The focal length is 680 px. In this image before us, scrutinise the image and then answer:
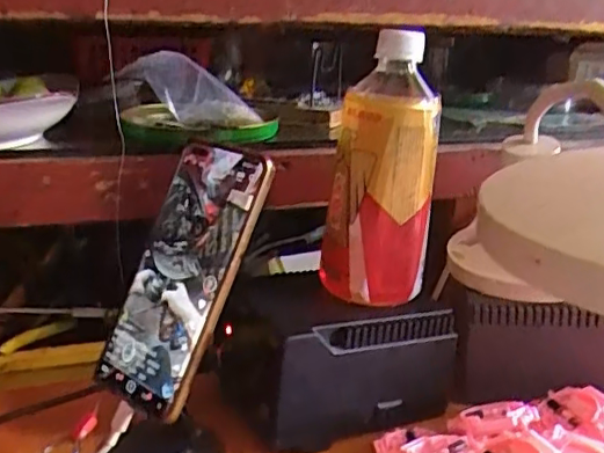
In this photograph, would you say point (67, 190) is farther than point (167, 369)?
Yes

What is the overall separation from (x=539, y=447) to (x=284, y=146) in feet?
0.994

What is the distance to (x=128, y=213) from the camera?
50.2cm

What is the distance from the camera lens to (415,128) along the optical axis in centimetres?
44.6

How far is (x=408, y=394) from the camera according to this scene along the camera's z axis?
18.72 inches

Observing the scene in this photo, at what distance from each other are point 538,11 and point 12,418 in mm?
567

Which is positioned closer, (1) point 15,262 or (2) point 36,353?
(2) point 36,353

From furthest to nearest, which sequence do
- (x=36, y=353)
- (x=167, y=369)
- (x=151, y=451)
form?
(x=36, y=353) > (x=151, y=451) > (x=167, y=369)

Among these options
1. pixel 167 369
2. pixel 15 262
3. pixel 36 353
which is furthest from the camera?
pixel 15 262

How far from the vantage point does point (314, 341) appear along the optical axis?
427 millimetres

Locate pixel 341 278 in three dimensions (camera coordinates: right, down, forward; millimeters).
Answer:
(28, 37, 481)

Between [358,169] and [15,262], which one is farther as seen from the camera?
[15,262]

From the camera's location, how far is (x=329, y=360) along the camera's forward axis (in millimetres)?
436

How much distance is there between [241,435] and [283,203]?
0.189m

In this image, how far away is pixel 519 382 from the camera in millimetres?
509

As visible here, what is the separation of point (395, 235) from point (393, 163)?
2.04 inches

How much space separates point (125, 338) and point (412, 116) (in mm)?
232

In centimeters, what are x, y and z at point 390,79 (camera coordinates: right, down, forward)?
(6.2, -10.3, 47.6)

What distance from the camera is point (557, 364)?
50.1 centimetres

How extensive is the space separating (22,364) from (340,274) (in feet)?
0.878

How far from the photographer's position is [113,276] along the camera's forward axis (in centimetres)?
69.4

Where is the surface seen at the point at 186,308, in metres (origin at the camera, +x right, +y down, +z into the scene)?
(-0.067, 0.048, 0.392)

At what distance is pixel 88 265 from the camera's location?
0.677 m
